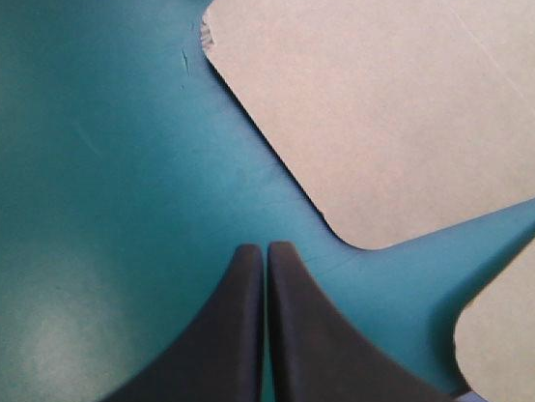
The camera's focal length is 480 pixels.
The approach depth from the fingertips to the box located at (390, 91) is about 0.103 m.
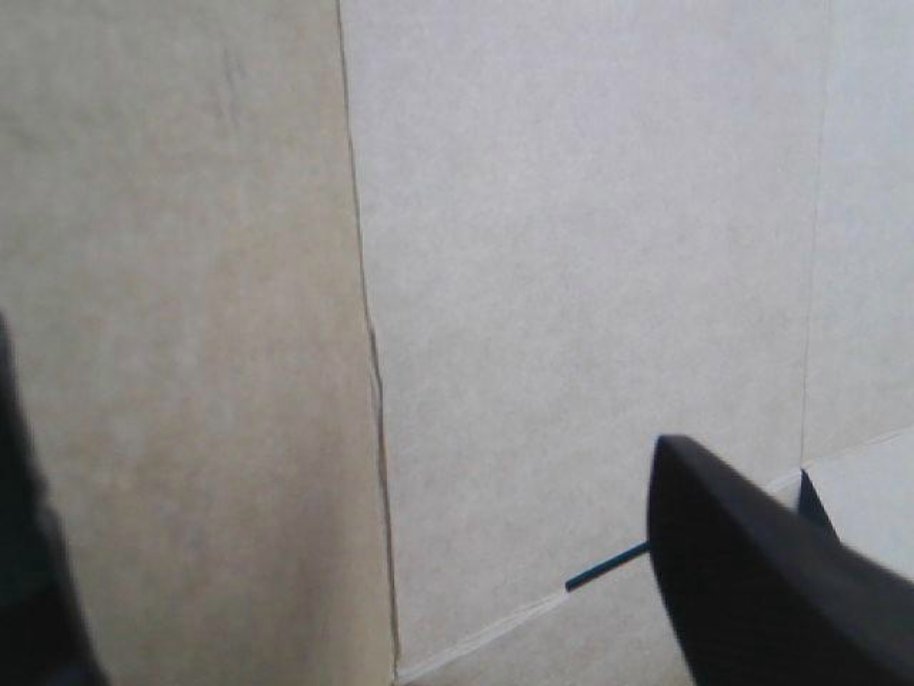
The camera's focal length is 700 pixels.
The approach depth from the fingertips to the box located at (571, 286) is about 0.086 m.
